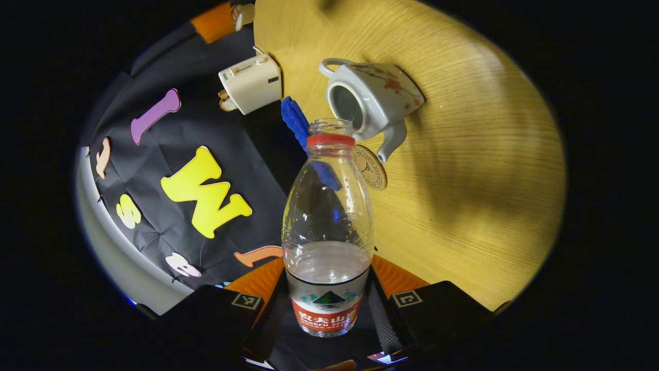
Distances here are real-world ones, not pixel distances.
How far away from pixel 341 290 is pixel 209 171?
0.601 metres

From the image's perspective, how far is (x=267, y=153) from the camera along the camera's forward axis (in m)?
0.517

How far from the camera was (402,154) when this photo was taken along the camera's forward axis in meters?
0.198

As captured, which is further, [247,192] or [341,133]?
[247,192]

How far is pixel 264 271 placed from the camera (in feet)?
0.307

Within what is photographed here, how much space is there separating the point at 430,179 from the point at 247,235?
64.4 cm

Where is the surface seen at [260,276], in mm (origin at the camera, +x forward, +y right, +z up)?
(87, -45, -65)

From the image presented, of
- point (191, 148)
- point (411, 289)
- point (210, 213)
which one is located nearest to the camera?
point (411, 289)

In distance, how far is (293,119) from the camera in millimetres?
445

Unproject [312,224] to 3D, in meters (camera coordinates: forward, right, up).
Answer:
(0.079, -0.008, -0.020)

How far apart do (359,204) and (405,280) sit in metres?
0.062

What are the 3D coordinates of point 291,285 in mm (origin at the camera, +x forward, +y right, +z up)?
(85, -23, -68)

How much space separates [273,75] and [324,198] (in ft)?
1.290

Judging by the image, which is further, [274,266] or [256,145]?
[256,145]

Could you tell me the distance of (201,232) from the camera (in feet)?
1.694

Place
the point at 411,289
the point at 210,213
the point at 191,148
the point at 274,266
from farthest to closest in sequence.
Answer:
the point at 210,213 > the point at 191,148 > the point at 274,266 > the point at 411,289

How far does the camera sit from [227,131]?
457 millimetres

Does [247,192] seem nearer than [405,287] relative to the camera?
No

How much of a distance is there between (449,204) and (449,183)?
3.6 centimetres

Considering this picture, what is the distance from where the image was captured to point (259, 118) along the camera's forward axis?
48.5 cm

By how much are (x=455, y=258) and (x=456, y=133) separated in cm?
23.7

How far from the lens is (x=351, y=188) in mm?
83

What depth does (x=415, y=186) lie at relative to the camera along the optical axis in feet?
0.699
